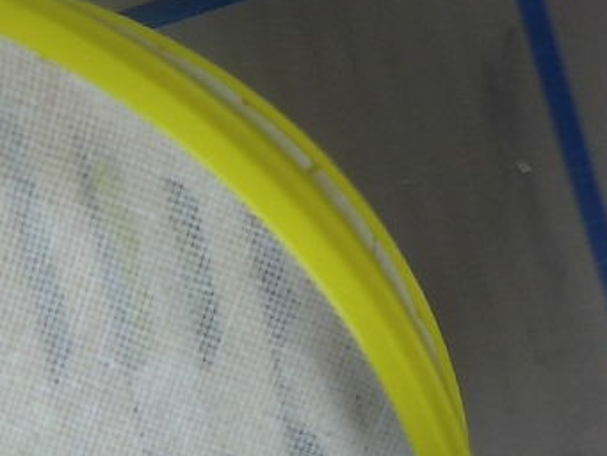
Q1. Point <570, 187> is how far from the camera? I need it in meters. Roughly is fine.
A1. About 0.30 meters.

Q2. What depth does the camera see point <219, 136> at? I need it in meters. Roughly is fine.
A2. About 0.12 meters.

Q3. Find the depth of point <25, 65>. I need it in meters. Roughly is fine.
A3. About 0.15 meters.

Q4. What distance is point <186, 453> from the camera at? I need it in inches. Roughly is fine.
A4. About 7 inches.

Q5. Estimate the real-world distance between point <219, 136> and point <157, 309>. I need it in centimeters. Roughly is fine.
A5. About 5 centimeters.

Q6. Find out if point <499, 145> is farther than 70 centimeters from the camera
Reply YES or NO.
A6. NO.

